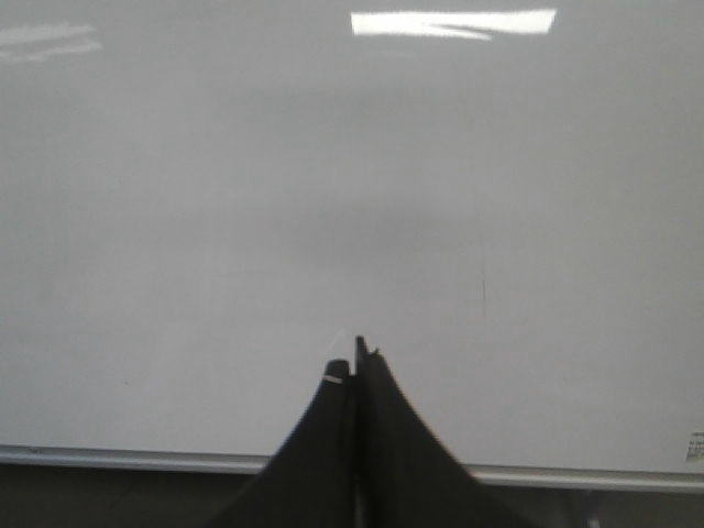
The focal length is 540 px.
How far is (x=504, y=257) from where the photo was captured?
0.362 metres

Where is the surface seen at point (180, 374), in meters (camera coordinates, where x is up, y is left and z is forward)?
(-0.093, 0.126, 0.410)

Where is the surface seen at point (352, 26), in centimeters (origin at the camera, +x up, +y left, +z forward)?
(13.4, -0.2, 32.4)

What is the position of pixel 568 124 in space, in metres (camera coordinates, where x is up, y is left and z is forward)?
(0.077, -0.134, 0.332)

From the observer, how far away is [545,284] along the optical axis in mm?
365

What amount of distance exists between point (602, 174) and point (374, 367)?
288 millimetres

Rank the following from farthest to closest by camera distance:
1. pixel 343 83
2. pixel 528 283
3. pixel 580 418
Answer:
pixel 580 418
pixel 528 283
pixel 343 83

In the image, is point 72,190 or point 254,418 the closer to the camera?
point 72,190

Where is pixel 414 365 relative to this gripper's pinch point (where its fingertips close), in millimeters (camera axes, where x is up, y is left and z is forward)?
(-51, -44, 275)

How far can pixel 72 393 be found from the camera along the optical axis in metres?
0.424

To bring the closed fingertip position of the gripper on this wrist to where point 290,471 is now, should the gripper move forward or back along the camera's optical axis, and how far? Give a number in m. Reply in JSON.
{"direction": "back", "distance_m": 0.043}

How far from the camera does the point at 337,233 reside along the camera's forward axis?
36.6 centimetres

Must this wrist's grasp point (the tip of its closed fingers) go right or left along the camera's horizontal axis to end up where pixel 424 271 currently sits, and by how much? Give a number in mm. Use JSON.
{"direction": "right", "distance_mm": 48}

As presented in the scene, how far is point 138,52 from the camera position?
33.9cm

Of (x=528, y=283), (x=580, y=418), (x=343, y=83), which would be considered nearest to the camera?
(x=343, y=83)

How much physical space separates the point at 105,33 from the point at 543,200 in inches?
11.55

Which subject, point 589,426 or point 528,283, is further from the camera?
point 589,426

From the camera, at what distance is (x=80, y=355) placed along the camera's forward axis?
16.24 inches

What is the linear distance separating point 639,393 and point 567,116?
20.2 centimetres

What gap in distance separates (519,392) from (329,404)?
0.334 metres

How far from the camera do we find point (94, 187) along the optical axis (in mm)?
369

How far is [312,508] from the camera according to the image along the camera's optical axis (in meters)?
0.064

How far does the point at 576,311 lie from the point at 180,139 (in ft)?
0.944

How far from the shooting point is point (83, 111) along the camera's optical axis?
1.159ft

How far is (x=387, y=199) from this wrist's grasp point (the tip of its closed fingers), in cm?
24.9

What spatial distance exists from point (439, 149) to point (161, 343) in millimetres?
245
